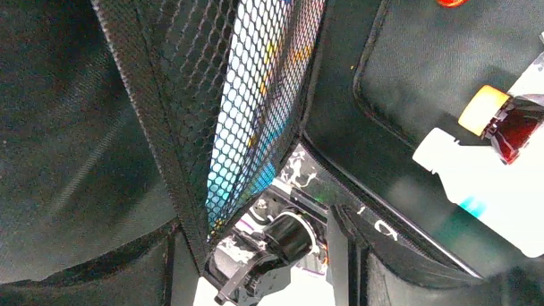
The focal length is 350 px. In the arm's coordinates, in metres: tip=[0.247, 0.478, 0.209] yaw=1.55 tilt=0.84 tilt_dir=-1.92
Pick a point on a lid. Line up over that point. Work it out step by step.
Lid: at (486, 104)
Where the gripper would land: (453, 92)
Error right in the image ≈ 0.032 m
Error up in the image ≈ 0.014 m (as if seen from straight overhead; perspective puts the point's pixel below the landing spot)
Image right, in the arm's axes = (cos(yaw), sin(yaw)) = (cos(1.55), sin(1.55)) = (0.021, 1.000)
Image up, in the arm's axes = (-sin(yaw), cos(yaw)) = (-1.000, 0.021)
Move = error right × image right + error up × image up = 0.032 × (0.021, 1.000) + 0.014 × (-1.000, 0.021) = (-0.013, 0.032) m
Goal = tip + move = (0.247, 0.478) + (-0.013, 0.032) = (0.234, 0.510) m
Distance to move = √((-0.013)² + 0.032²) = 0.035 m
Lined up already (within 0.02 m)? 0.035 ≥ 0.02, so no
